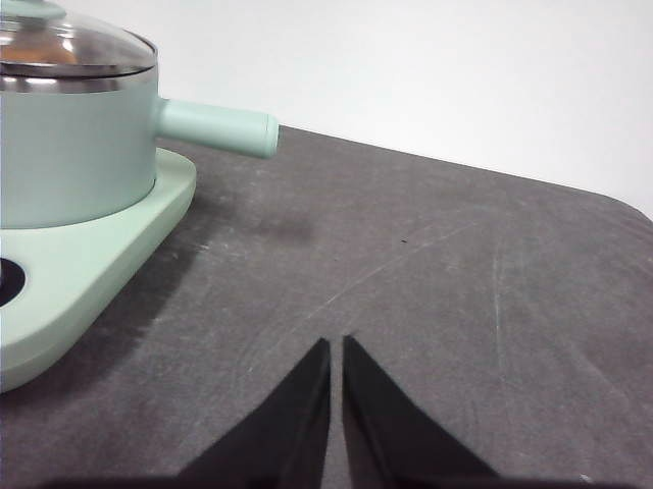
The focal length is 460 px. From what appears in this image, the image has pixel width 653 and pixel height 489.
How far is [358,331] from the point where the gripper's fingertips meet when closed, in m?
0.213

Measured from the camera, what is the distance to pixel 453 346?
0.339 meters

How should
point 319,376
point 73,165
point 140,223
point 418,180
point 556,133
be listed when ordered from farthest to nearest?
point 556,133, point 418,180, point 140,223, point 73,165, point 319,376

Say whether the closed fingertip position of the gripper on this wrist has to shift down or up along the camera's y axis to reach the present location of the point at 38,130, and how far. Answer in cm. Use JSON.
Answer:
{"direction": "up", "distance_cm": 8.9}

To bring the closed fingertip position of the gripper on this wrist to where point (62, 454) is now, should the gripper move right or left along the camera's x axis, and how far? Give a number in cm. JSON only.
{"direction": "left", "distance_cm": 12.8}

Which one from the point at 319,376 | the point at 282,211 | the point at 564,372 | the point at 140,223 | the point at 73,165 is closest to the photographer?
the point at 319,376

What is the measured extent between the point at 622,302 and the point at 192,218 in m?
0.417

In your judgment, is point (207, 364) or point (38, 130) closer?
point (38, 130)

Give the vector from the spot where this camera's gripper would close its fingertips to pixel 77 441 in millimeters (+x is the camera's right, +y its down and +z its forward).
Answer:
(-125, 66, 99)

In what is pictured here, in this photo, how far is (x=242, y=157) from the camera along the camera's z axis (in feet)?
1.856

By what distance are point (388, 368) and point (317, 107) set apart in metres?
0.493

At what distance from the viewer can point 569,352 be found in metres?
0.359

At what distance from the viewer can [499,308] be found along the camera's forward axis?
0.395 meters

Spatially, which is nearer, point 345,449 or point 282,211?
point 345,449

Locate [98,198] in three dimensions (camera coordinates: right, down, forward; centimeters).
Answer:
(-14.5, -2.7, 28.4)

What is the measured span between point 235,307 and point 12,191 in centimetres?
14.9

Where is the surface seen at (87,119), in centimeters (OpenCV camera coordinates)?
(-13.6, -6.8, 25.5)

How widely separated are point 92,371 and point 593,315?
0.399m

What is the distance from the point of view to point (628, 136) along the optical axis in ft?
2.264

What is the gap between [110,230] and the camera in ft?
0.927

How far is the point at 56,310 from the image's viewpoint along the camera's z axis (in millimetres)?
219

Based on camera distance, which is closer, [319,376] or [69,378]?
[319,376]

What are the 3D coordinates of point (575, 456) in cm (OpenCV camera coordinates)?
(14.3, 12.8, 27.4)

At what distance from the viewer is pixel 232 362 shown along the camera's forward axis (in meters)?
0.284

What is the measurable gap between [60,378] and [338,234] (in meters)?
0.263

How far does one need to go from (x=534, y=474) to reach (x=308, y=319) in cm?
16.7

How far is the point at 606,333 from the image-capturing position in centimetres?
39.3
